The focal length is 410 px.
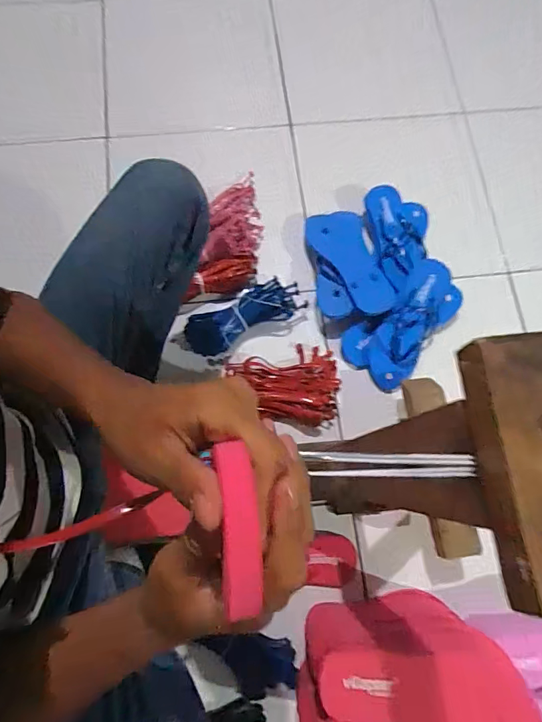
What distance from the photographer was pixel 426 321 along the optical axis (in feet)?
2.492

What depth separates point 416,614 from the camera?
0.588 meters

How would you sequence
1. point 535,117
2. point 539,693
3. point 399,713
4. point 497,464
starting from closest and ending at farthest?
point 497,464 → point 399,713 → point 539,693 → point 535,117

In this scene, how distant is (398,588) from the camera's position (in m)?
0.686

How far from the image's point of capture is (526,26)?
3.688 feet

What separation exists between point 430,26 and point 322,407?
1087mm

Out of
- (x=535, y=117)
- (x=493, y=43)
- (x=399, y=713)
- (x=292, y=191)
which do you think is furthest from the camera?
(x=493, y=43)

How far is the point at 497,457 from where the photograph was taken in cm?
20.8

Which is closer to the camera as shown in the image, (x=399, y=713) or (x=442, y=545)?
(x=399, y=713)

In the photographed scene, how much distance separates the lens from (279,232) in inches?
35.97

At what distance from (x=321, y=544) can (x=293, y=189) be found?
2.341 feet

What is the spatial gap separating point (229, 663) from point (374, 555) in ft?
0.937

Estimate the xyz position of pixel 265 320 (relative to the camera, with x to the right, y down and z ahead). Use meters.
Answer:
(-0.010, -0.074, 0.757)

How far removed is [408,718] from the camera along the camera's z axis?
17.62 inches

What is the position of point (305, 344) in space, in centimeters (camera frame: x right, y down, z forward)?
(6.4, -3.1, 77.6)

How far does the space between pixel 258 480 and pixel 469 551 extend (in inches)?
21.81

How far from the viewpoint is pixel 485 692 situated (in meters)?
0.459

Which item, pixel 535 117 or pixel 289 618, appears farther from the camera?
pixel 535 117

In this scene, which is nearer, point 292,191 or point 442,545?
point 442,545

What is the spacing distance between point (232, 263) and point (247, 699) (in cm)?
70.6

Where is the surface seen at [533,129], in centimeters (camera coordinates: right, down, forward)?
(67.2, -59.4, 105.6)

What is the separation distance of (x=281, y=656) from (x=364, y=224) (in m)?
0.767

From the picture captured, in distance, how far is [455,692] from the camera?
45.7 centimetres
